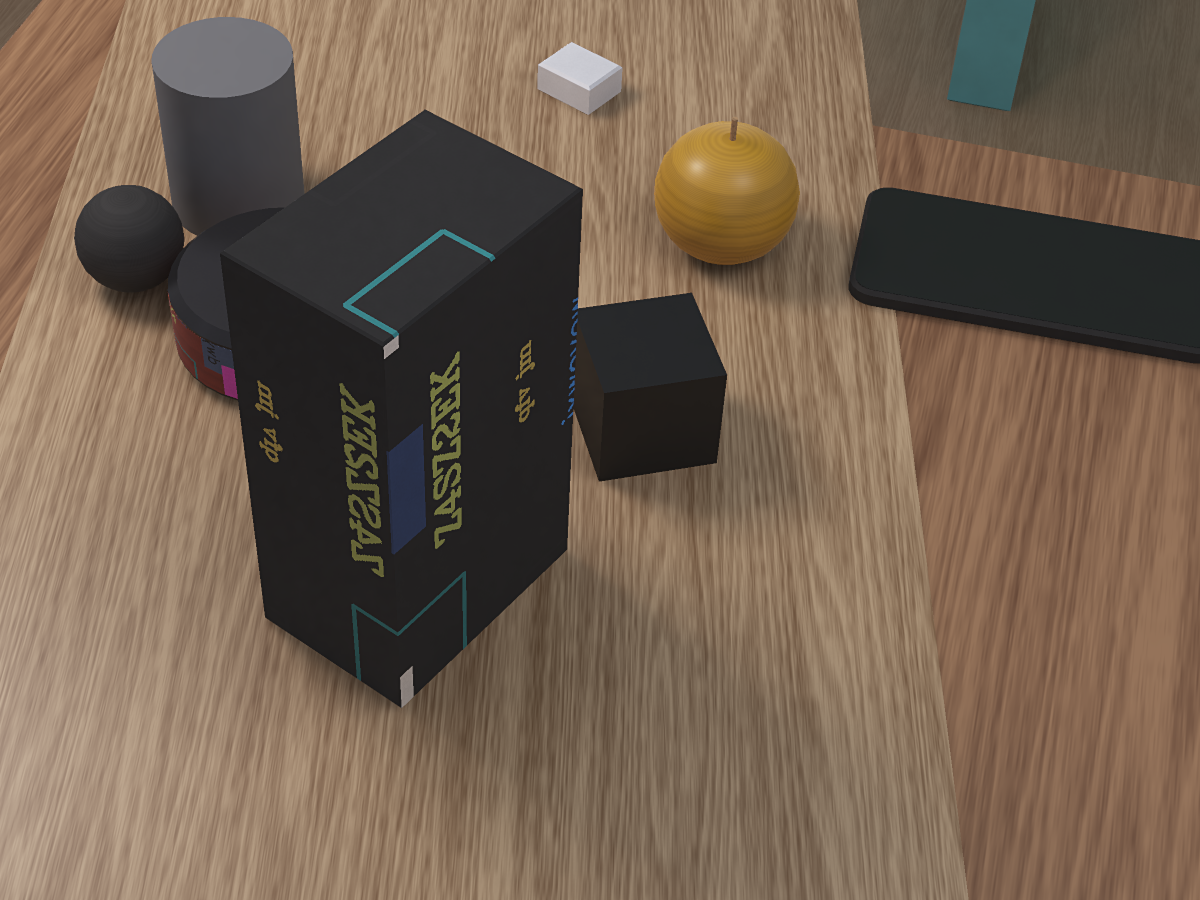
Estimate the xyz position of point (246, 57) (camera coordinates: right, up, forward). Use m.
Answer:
(-0.141, 0.157, 0.797)

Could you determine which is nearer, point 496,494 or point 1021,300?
point 496,494

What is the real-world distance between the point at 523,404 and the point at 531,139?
0.925 ft

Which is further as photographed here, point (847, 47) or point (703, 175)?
point (847, 47)

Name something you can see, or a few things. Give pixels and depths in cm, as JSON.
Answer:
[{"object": "box", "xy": [408, 397], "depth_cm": 57.2}]

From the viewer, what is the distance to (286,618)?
2.232ft

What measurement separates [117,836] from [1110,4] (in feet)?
6.465

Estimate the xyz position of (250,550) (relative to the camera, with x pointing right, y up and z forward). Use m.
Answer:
(-0.125, -0.036, 0.712)

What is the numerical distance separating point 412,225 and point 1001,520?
0.892 ft

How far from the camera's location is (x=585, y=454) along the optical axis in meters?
0.753

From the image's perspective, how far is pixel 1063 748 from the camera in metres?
0.667

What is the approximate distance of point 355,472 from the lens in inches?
23.47

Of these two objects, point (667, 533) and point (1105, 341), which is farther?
point (1105, 341)

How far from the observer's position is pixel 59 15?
94.2 centimetres

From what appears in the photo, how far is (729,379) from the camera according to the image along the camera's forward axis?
785 mm

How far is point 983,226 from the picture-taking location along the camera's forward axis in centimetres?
84.5

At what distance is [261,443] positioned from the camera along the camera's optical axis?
2.039 ft

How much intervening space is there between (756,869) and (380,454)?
179 mm
